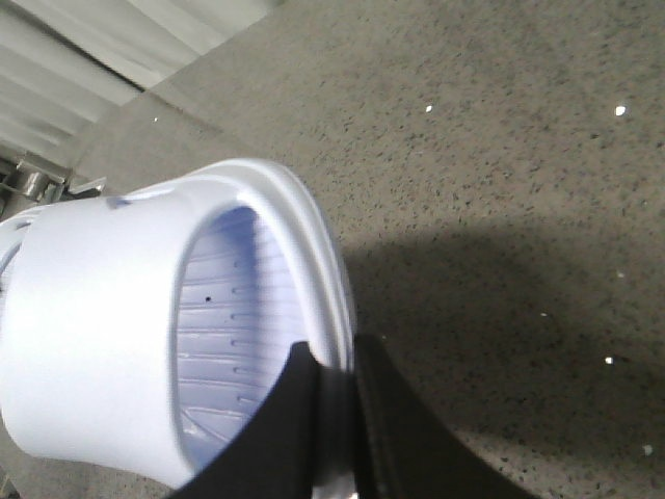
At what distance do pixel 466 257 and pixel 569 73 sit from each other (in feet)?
0.388

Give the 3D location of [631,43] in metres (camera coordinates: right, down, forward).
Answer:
(0.154, -0.102, 0.268)

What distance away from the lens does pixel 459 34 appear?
0.371 meters

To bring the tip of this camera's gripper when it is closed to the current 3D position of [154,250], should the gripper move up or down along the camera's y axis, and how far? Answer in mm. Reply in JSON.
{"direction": "up", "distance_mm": 29}

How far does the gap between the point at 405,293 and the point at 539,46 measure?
0.561 feet

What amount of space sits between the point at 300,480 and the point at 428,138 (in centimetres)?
30.8

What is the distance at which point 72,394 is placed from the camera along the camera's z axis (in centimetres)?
12.3

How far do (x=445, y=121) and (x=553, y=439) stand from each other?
20.8cm

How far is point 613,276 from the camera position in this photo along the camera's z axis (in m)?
0.226

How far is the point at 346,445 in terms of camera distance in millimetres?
100

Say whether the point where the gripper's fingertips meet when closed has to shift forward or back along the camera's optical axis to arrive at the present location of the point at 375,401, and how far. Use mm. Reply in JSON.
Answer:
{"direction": "back", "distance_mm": 33}

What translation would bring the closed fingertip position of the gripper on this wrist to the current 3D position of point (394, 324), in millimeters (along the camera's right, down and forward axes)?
(34, 19, 185)

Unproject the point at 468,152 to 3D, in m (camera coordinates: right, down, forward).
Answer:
(0.082, -0.054, 0.317)

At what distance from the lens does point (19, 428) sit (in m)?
0.131

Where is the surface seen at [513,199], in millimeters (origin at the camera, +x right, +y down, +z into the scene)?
(97, -22, 280)

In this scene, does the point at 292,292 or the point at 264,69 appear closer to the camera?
the point at 292,292

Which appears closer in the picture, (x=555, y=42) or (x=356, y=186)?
(x=555, y=42)

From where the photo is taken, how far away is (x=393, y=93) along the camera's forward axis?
15.71 inches

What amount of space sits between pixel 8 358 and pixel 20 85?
3.905ft

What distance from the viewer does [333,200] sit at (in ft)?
1.302

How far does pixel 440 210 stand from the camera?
314 millimetres

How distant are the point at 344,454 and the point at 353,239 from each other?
0.265 metres

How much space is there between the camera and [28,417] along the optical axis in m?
0.129

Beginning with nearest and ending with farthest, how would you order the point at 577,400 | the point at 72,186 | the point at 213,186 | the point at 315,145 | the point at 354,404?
the point at 354,404, the point at 213,186, the point at 577,400, the point at 315,145, the point at 72,186

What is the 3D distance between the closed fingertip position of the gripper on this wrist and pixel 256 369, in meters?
0.043

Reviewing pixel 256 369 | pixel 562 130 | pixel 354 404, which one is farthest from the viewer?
pixel 562 130

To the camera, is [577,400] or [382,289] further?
[382,289]
